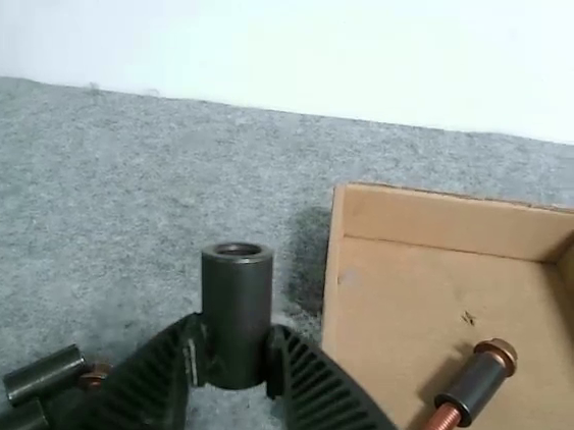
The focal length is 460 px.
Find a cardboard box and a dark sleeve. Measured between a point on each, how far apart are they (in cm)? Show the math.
Cardboard box: pixel (431, 218), depth ≈ 29.0 cm
Dark sleeve: pixel (236, 300), depth ≈ 11.9 cm
Offset in the image plane ≈ 11.9 cm
Depth offset = 29.0 - 11.9 = 17.1 cm
Total distance = √(offset in the image plane² + depth offset²) = √(11.9² + 17.1²) = 20.8 cm
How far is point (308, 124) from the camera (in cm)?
42.9
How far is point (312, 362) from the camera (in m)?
0.107
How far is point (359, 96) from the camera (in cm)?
42.9
